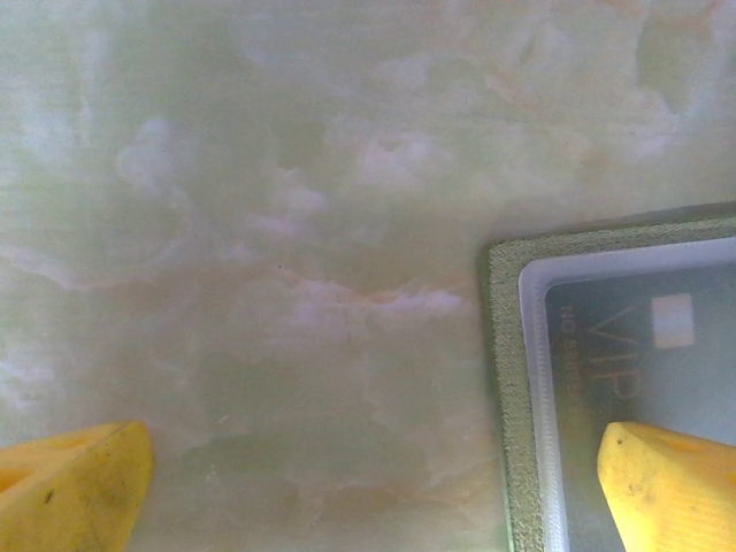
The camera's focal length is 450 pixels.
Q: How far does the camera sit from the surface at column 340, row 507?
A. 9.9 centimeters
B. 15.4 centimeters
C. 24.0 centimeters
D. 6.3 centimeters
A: A.
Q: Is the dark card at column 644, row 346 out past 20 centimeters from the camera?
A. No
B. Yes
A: A.
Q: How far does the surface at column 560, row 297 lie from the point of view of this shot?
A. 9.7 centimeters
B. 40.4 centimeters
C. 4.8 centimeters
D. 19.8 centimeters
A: A.
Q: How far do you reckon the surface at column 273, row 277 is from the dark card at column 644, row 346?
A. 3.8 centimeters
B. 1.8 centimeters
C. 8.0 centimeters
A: C.
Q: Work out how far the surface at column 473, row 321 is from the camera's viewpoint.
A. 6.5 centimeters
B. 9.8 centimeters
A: B.
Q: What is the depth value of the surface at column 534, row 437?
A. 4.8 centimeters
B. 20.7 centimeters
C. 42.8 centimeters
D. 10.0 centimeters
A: D.
